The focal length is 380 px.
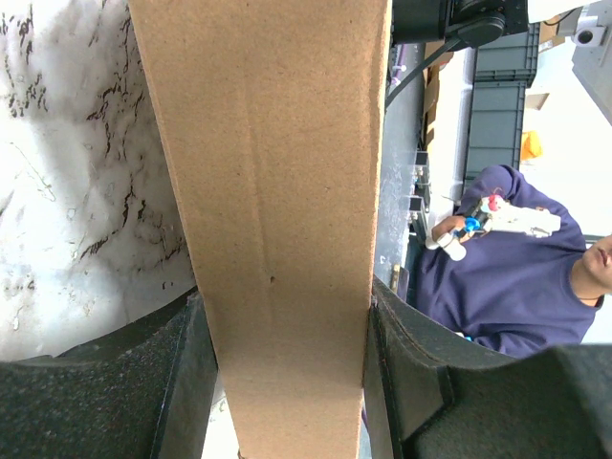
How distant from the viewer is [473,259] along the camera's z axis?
1142 millimetres

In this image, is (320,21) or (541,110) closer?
(320,21)

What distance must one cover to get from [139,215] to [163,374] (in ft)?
0.22

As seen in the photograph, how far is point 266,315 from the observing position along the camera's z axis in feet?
0.37

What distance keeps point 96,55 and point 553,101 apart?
9.108 ft

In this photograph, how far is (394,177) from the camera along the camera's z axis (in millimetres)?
614

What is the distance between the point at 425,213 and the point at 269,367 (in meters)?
0.92

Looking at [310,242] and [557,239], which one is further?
[557,239]

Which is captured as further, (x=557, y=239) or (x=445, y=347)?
(x=557, y=239)

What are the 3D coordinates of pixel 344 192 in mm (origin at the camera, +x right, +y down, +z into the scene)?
(8, -10, 90)

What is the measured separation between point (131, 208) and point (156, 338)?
0.06 m

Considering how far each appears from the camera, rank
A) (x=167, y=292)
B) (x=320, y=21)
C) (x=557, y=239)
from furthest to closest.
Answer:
(x=557, y=239), (x=167, y=292), (x=320, y=21)

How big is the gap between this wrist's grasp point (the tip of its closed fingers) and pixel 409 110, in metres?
0.62

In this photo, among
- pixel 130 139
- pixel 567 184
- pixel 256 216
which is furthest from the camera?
pixel 567 184

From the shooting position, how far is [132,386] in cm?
6.6

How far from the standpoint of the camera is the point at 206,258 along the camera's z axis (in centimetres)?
10.3

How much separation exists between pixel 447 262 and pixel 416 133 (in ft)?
1.65

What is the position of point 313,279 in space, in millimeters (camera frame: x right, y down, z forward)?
(1, 13, 105)

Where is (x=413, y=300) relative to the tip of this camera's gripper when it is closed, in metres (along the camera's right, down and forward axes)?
(0.343, 0.195, 1.059)

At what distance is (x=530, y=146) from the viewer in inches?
91.87

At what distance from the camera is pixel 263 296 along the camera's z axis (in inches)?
4.27

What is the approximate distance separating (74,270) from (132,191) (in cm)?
3.1

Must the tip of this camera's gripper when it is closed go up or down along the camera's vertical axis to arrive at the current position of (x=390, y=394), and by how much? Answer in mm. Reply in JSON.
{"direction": "down", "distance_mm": 19}

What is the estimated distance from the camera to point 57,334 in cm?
10.5

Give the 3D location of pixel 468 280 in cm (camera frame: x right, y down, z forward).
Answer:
(48.0, 14.0, 113.0)

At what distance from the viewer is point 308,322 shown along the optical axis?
0.11 m

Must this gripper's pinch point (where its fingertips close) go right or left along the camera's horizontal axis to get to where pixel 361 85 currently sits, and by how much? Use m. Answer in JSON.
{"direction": "right", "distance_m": 0.018}
